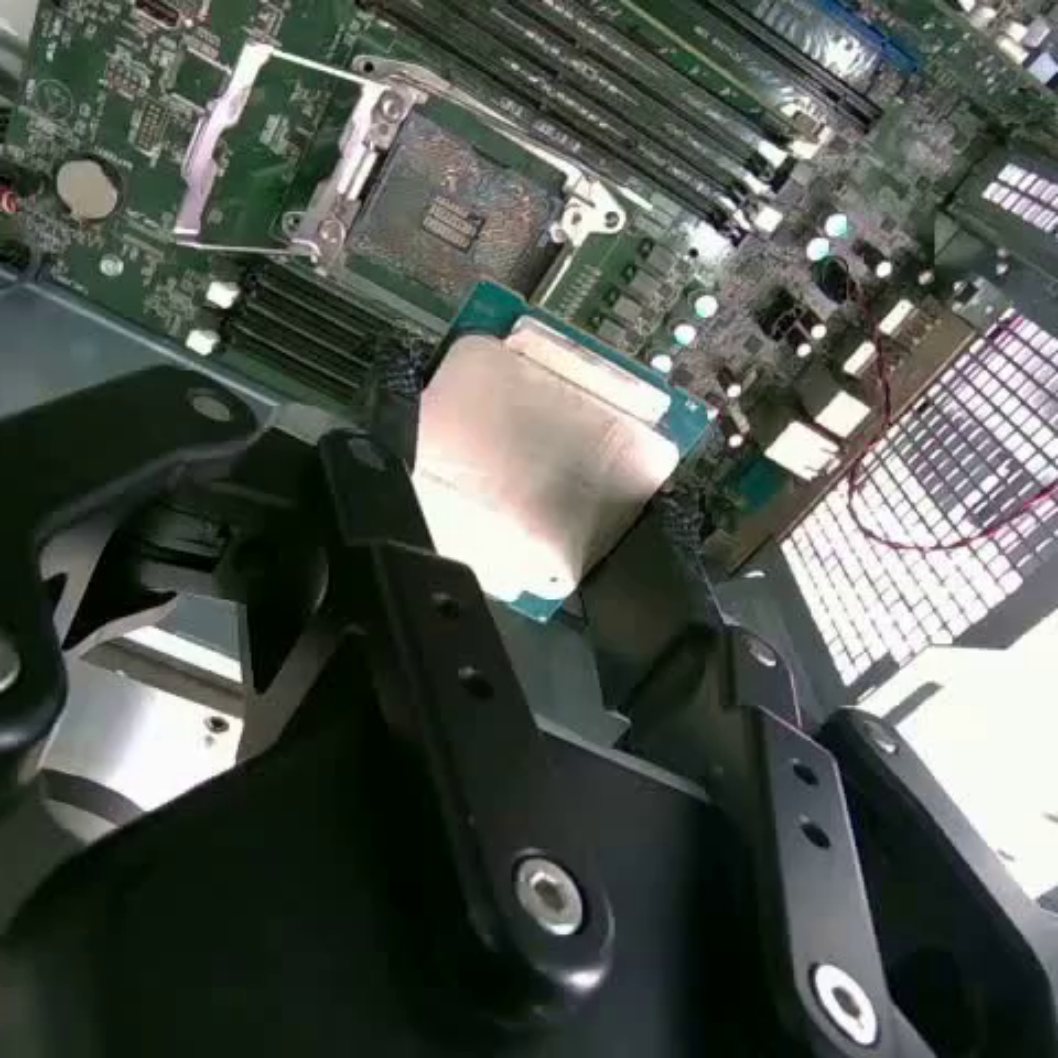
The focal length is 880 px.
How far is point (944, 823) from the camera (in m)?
0.10
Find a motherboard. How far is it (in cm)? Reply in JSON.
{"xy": [285, 186], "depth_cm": 29.6}
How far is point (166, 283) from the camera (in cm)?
31.6
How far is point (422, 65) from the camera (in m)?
0.27
